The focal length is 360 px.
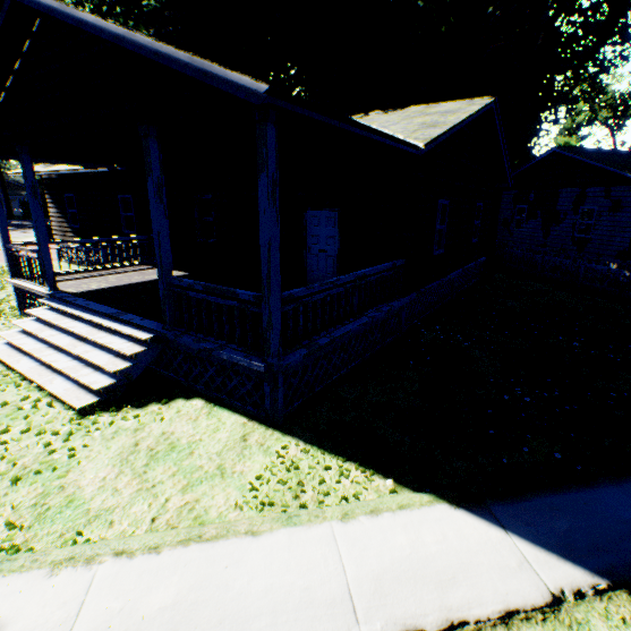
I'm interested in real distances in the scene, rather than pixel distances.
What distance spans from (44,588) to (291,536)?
2167 millimetres

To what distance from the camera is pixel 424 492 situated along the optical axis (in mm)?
4353

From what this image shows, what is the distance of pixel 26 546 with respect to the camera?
12.5ft

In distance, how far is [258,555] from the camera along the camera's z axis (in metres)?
3.56

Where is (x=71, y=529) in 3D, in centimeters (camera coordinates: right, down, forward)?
(-257, 227, 399)

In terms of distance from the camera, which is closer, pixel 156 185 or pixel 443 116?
pixel 156 185

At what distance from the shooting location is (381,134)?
5.66m

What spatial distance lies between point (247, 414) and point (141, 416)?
67.0 inches

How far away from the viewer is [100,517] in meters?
4.14

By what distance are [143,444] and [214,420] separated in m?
1.04

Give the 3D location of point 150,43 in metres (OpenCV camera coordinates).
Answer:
(-1.98, -3.27, 4.42)

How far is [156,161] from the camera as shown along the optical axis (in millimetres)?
5999

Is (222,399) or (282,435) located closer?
(282,435)

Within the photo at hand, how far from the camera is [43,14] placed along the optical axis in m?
6.71

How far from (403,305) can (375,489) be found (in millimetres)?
5698

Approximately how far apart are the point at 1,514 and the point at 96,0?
20749mm

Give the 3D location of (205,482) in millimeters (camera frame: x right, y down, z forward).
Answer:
(-1362, 2079, 4625)

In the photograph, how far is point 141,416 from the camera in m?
6.03

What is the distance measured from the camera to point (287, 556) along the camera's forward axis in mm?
3537

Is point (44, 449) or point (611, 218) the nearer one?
point (44, 449)

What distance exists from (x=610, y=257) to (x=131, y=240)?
22594 mm

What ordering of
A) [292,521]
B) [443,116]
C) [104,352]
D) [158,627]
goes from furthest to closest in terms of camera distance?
[443,116] → [104,352] → [292,521] → [158,627]

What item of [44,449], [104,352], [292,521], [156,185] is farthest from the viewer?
[104,352]
